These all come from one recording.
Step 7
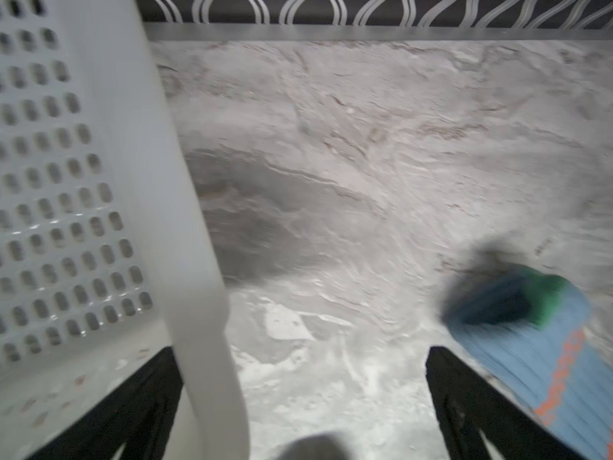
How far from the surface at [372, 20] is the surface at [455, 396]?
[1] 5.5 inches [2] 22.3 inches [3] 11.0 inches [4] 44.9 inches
[3] 11.0 inches

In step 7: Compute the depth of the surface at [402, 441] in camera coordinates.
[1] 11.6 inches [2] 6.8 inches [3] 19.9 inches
[2] 6.8 inches

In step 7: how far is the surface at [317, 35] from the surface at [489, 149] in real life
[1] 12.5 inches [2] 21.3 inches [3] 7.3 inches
[3] 7.3 inches

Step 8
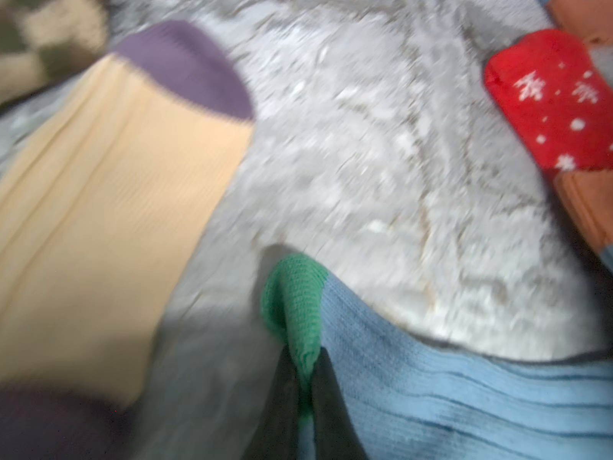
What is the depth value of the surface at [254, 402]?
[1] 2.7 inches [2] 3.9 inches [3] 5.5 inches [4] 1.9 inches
[2] 3.9 inches

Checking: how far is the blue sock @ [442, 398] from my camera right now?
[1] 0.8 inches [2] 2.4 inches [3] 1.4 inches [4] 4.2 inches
[4] 4.2 inches

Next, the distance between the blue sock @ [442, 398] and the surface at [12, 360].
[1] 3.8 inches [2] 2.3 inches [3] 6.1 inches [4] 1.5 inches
[3] 6.1 inches

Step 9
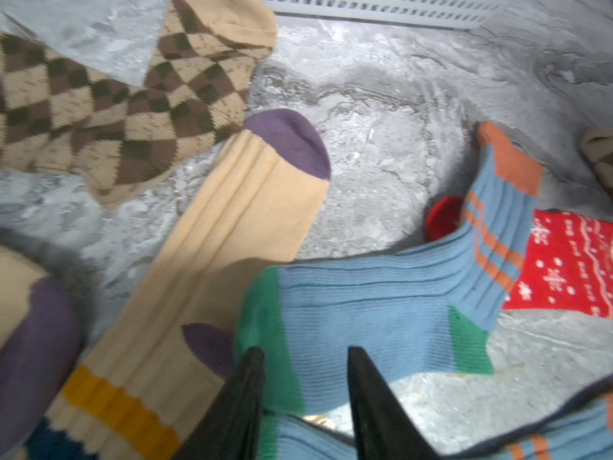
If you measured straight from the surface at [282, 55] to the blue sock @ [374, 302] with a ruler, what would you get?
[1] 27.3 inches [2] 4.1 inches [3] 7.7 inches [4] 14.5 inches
[3] 7.7 inches

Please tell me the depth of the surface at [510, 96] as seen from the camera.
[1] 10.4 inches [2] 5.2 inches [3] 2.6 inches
[1] 10.4 inches

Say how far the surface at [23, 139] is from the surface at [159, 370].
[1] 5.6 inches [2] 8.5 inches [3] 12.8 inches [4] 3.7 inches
[1] 5.6 inches

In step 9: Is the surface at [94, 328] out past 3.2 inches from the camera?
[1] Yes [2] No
[1] Yes

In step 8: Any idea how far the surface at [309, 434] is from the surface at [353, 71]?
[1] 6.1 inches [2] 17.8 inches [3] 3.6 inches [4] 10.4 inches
[1] 6.1 inches

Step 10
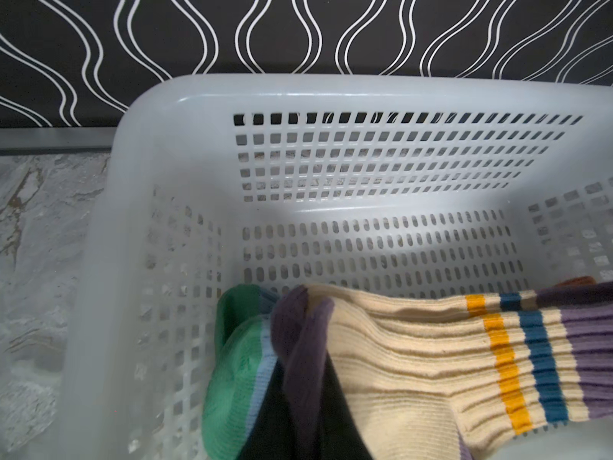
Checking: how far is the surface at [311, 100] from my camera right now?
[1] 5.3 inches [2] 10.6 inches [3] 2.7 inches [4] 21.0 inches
[1] 5.3 inches

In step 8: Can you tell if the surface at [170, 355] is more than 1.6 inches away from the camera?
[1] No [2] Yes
[2] Yes

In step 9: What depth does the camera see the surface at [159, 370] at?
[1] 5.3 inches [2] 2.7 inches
[1] 5.3 inches

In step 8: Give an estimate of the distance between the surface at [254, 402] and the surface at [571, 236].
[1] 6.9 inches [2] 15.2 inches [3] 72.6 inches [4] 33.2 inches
[1] 6.9 inches

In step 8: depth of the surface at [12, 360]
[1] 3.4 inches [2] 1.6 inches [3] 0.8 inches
[1] 3.4 inches

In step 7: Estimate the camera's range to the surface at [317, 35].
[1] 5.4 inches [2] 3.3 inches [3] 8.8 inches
[3] 8.8 inches

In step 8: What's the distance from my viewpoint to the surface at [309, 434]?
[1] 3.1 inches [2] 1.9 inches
[1] 3.1 inches

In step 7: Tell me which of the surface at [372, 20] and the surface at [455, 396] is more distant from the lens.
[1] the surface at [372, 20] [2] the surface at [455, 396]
[1] the surface at [372, 20]

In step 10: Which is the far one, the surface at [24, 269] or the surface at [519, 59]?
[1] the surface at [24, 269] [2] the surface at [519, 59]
[2] the surface at [519, 59]

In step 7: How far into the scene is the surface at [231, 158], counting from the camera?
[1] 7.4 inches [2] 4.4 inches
[1] 7.4 inches

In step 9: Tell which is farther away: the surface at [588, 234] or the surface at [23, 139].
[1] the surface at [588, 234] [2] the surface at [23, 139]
[1] the surface at [588, 234]

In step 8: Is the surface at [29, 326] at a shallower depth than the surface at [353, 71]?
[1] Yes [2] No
[1] Yes

